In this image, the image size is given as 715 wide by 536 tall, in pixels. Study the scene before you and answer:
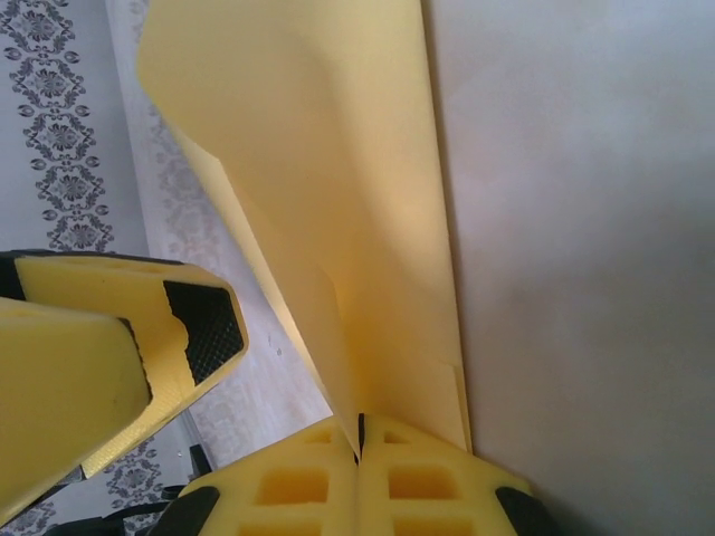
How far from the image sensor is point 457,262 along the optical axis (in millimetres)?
71

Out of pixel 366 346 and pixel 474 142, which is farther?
pixel 366 346

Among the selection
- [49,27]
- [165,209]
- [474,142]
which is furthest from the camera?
[49,27]

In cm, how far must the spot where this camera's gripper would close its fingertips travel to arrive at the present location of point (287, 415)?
7.9

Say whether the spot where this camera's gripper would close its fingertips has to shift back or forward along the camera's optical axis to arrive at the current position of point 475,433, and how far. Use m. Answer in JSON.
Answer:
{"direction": "back", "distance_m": 0.019}

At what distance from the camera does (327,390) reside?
78 millimetres

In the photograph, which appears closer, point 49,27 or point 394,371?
point 394,371

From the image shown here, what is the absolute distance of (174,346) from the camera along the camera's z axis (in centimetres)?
9.6

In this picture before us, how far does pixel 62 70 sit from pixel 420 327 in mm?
609

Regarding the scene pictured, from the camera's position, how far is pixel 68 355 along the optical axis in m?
0.058

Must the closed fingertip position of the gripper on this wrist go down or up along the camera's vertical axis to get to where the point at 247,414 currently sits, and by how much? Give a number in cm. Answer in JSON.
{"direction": "down", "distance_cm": 3.8}

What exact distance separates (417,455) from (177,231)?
29.4 centimetres

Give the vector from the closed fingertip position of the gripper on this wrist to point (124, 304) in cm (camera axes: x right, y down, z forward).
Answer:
(-5.3, -2.8, 0.6)

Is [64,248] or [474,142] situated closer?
[474,142]

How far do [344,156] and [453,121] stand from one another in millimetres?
19

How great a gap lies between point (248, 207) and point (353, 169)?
0.019 m

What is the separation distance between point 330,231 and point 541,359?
4.0cm

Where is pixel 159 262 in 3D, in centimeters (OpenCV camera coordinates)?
(-5.4, -0.3, 11.9)

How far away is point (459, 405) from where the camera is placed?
0.075 meters

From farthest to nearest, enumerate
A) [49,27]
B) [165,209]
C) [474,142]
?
[49,27], [165,209], [474,142]

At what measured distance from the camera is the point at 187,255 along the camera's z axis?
30.1 centimetres

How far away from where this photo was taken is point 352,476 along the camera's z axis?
0.219 feet

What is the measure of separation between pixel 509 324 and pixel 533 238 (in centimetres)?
1.4

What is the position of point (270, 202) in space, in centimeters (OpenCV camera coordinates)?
(-1.4, -1.2, 7.2)

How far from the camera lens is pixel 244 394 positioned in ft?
0.736

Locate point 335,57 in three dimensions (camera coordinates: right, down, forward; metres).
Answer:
(-0.004, -0.035, 0.071)

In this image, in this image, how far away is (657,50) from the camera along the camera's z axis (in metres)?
0.042
